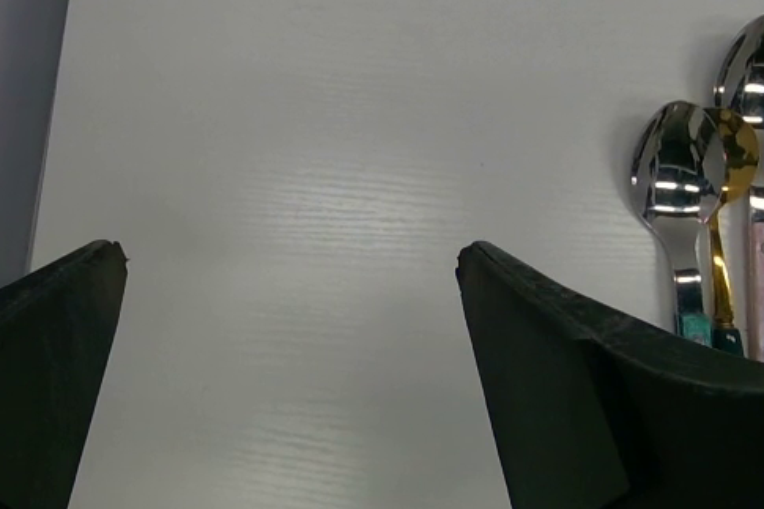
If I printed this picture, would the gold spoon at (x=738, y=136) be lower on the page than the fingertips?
no

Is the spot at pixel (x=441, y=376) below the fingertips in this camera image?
yes

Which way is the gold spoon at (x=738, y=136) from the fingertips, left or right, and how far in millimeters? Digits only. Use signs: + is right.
+197

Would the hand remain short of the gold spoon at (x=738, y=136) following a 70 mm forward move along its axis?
yes

